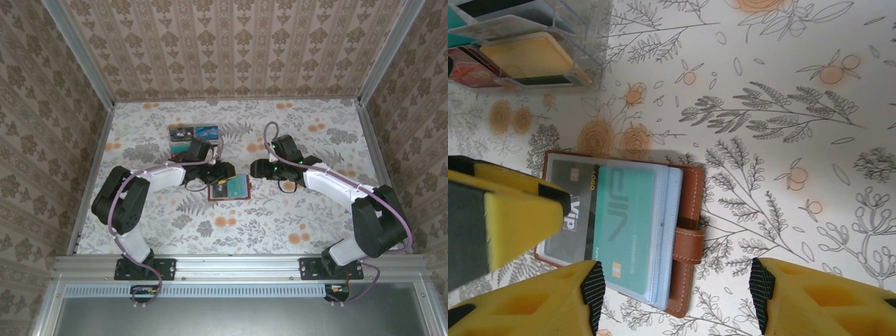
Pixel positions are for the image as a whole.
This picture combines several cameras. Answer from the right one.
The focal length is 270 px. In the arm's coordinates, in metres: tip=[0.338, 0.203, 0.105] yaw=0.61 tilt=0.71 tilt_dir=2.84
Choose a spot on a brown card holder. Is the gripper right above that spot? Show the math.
Brown card holder: at (691, 211)
Going straight down, the gripper lands at: (743, 236)
Offset right in the image ≈ -0.031 m
Offset up in the image ≈ 0.015 m
Image right, in the arm's axes = (cos(yaw), sin(yaw)) = (cos(0.61), sin(0.61)) = (0.820, 0.573)
Image up, in the arm's axes = (-sin(yaw), cos(yaw)) = (-0.573, 0.820)
Move = offset right * image right + offset up * image up = -0.031 * (0.820, 0.573) + 0.015 * (-0.573, 0.820) = (-0.034, -0.005) m
Goal = tip + move = (0.338, 0.203) + (-0.034, -0.005) = (0.304, 0.198) m
Distance to move = sqrt((-0.034)^2 + (-0.005)^2) = 0.034 m
Lined up (within 0.02 m)? 0.034 >= 0.02, so no
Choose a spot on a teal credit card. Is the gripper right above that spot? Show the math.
Teal credit card: at (623, 218)
Going straight down, the gripper lands at: (743, 236)
Offset right in the image ≈ -0.086 m
Offset up in the image ≈ 0.010 m
Image right, in the arm's axes = (cos(yaw), sin(yaw)) = (cos(0.61), sin(0.61)) = (0.820, 0.573)
Image up, in the arm's axes = (-sin(yaw), cos(yaw)) = (-0.573, 0.820)
Move = offset right * image right + offset up * image up = -0.086 * (0.820, 0.573) + 0.010 * (-0.573, 0.820) = (-0.076, -0.041) m
Goal = tip + move = (0.338, 0.203) + (-0.076, -0.041) = (0.262, 0.162) m
Distance to move = sqrt((-0.076)^2 + (-0.041)^2) = 0.086 m
Lined up (within 0.02 m)? 0.086 >= 0.02, so no
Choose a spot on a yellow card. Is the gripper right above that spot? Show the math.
Yellow card: at (528, 55)
Going straight down, the gripper lands at: (743, 236)
Offset right in the image ≈ -0.148 m
Offset up in the image ≈ 0.137 m
Image right, in the arm's axes = (cos(yaw), sin(yaw)) = (cos(0.61), sin(0.61)) = (0.820, 0.573)
Image up, in the arm's axes = (-sin(yaw), cos(yaw)) = (-0.573, 0.820)
Move = offset right * image right + offset up * image up = -0.148 * (0.820, 0.573) + 0.137 * (-0.573, 0.820) = (-0.200, 0.028) m
Goal = tip + move = (0.338, 0.203) + (-0.200, 0.028) = (0.138, 0.231) m
Distance to move = sqrt((-0.200)^2 + 0.028^2) = 0.202 m
Lined up (within 0.02 m)? 0.202 >= 0.02, so no
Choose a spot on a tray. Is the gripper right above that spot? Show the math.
Tray: at (588, 67)
Going straight down, the gripper lands at: (743, 236)
Offset right in the image ≈ -0.114 m
Offset up in the image ≈ 0.131 m
Image right, in the arm's axes = (cos(yaw), sin(yaw)) = (cos(0.61), sin(0.61)) = (0.820, 0.573)
Image up, in the arm's axes = (-sin(yaw), cos(yaw)) = (-0.573, 0.820)
Move = offset right * image right + offset up * image up = -0.114 * (0.820, 0.573) + 0.131 * (-0.573, 0.820) = (-0.169, 0.042) m
Goal = tip + move = (0.338, 0.203) + (-0.169, 0.042) = (0.169, 0.245) m
Distance to move = sqrt((-0.169)^2 + 0.042^2) = 0.174 m
Lined up (within 0.02 m)? 0.174 >= 0.02, so no
